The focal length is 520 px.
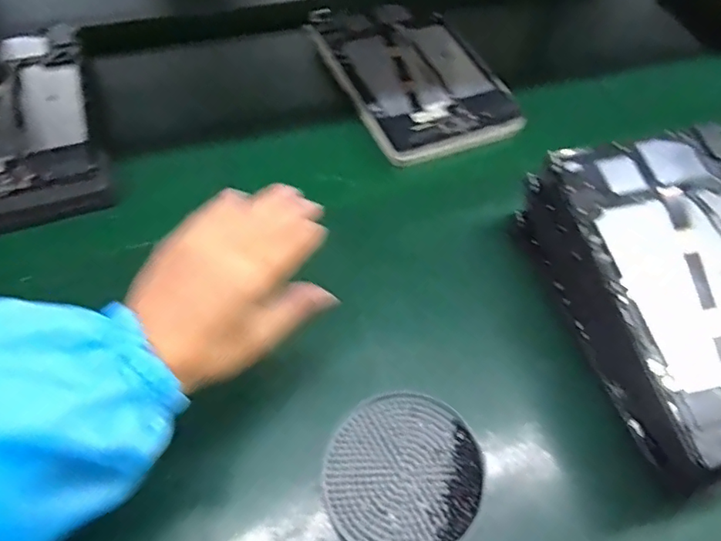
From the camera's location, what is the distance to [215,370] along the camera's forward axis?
293 mm

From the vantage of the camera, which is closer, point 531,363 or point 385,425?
point 385,425

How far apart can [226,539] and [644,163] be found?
0.41 meters

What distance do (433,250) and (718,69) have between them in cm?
44.7

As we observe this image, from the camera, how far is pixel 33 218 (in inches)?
19.05

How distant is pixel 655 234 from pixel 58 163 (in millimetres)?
499

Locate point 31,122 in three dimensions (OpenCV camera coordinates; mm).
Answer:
(-304, -136, 513)

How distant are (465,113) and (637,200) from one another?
0.721ft

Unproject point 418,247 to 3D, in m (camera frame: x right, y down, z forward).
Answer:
(0.057, -0.021, 0.499)

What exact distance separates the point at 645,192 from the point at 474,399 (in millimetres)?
212

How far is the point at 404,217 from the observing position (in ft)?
1.70

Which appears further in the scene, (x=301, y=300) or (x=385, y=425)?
(x=385, y=425)

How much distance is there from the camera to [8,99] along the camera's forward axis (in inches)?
21.13

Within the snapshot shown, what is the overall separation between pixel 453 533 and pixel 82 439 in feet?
0.76

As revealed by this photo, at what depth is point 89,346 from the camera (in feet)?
0.89

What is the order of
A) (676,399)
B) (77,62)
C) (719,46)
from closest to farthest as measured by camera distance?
(676,399) < (77,62) < (719,46)

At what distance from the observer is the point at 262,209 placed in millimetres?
330

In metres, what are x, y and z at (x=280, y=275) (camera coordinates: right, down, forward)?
(-0.046, 0.004, 0.309)

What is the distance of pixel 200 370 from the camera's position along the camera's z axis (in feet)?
0.94

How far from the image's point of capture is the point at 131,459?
0.27 metres

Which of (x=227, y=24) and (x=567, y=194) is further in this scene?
(x=227, y=24)

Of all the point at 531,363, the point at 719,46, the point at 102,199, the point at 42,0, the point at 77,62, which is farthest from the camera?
the point at 42,0

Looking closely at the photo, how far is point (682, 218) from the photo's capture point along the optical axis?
366 millimetres
